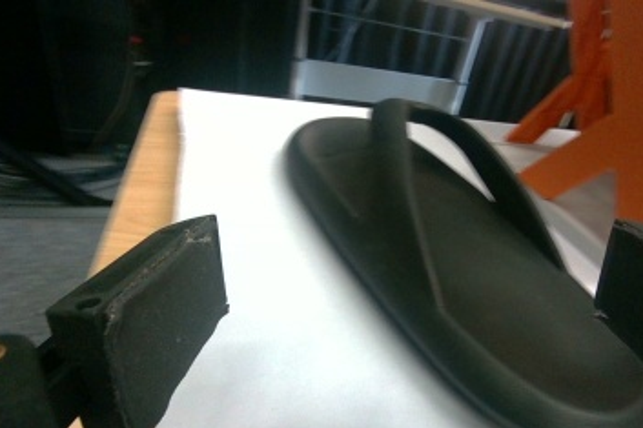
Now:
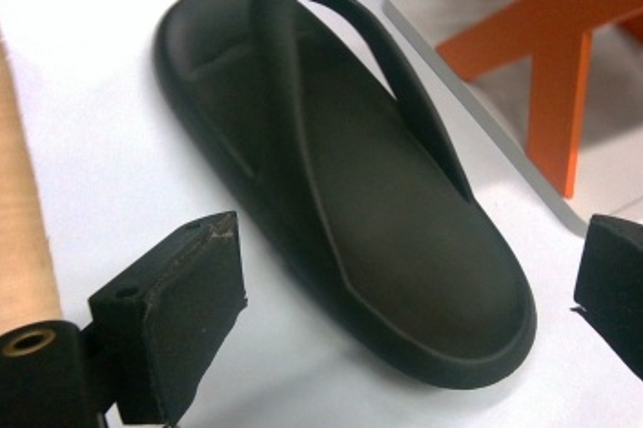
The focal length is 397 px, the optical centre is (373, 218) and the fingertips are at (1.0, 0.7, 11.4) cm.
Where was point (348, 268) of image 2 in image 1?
[443, 294]
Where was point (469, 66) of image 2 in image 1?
[551, 185]
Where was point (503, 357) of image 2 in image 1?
[625, 423]
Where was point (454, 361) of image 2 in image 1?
[558, 406]
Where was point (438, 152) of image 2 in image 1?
[530, 230]
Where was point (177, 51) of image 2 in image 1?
[307, 145]
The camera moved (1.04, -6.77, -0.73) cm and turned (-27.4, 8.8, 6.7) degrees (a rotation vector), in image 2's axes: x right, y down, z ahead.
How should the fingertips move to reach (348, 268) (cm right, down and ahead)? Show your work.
Match in image 1: (443, 294)
Lens distortion: small
Without the rotation = (443, 294) rotated by (27.4, -8.8, -6.7) degrees = (378, 95)
Shift in y = 95 - 268 = -173 px
Pixels from centre = 95 - 218 = -123 px
Depth = (focal length * move down - pixels from centre * move ahead) / shift = (397 * (-6.77) - (-123) * (-0.73)) / (-173) = (-2687.69 - 89.79) / (-173) = -2777.48 / (-173) = 16.1 cm
Right of the camera = (x - centre x) * depth / focal length = (348 - 373) * 16.1 / 397 = -1.0 cm
Down from the camera = (y - centre y) * depth / focal length = (268 - 218) * 16.1 / 397 = 2.0 cm
From the fingertips = (right, down, depth) - fingertips = (-1.0, 2.0, 16.1) - (1.0, 0.7, 11.4) = (-2.0, 1.3, 4.7) cm
Between the fingers? no
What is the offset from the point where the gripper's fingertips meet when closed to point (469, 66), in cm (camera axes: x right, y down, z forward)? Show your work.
Match in image 1: (551, 185)
Lens distortion: small
Without the rotation = (551, 185) rotated by (27.4, -8.8, -6.7) degrees = (489, -44)
Shift in y = -44 - 66 = -110 px
Pixels from centre = -44 - 218 = -262 px
Depth = (focal length * move down - pixels from centre * move ahead) / shift = (397 * (-6.77) - (-262) * (-0.73)) / (-110) = (-2687.69 - 191.26) / (-110) = -2878.95 / (-110) = 26.2 cm
Right of the camera = (x - centre x) * depth / focal length = (469 - 373) * 26.2 / 397 = 6.3 cm
Down from the camera = (y - centre y) * depth / focal length = (66 - 218) * 26.2 / 397 = -10.0 cm
From the fingertips = (right, down, depth) - fingertips = (6.3, -10.0, 26.2) - (1.0, 0.7, 11.4) = (5.3, -10.7, 14.8) cm
Between the fingers? no
